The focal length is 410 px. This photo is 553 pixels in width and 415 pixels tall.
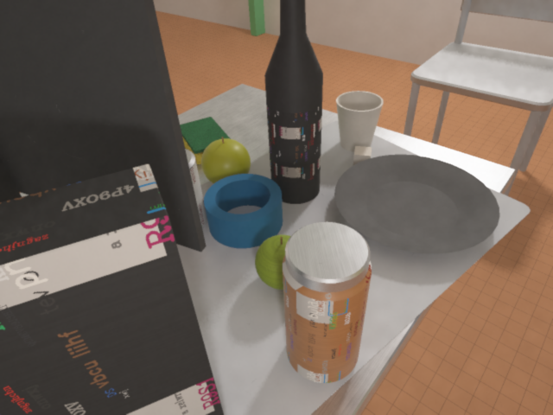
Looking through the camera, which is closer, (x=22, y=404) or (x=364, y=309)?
(x=22, y=404)

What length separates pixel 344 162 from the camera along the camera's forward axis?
27.54 inches

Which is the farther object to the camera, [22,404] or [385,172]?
[385,172]

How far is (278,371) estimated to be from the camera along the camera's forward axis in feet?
1.362

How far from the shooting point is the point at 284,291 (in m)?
0.352

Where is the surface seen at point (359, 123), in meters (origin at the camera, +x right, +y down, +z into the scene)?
(0.138, -0.140, 0.679)

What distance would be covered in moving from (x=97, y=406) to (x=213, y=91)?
2379 millimetres

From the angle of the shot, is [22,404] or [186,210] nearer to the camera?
[22,404]

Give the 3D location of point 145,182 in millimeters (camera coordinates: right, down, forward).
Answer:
(-73, -14, 229)

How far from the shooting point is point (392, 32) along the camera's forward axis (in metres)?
2.662

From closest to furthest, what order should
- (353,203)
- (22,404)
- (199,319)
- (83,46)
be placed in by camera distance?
1. (22,404)
2. (83,46)
3. (199,319)
4. (353,203)

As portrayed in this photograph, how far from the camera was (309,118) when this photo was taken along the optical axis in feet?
1.752

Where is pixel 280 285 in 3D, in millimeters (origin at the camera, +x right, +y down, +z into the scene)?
(4, 89, 468)

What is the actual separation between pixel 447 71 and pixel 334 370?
131.6 cm

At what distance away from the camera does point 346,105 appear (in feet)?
2.388

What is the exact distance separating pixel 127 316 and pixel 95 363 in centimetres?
4.1

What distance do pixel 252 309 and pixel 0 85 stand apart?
0.329 metres

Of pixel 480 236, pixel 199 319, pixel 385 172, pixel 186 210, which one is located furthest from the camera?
pixel 385 172

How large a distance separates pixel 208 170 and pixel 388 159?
0.947ft

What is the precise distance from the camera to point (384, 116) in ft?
7.038

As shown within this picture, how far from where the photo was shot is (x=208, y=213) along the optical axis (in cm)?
54.3

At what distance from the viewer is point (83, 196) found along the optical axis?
0.222 metres

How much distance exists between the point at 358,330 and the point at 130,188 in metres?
0.238
